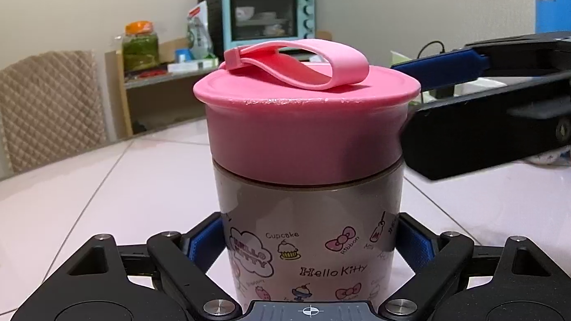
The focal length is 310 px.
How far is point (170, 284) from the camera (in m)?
0.075
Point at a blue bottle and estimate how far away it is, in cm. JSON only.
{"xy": [553, 9], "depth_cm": 32.8}
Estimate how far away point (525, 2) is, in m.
0.699
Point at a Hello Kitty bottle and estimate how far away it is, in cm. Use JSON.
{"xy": [305, 147], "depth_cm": 8.7}
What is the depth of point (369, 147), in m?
0.092
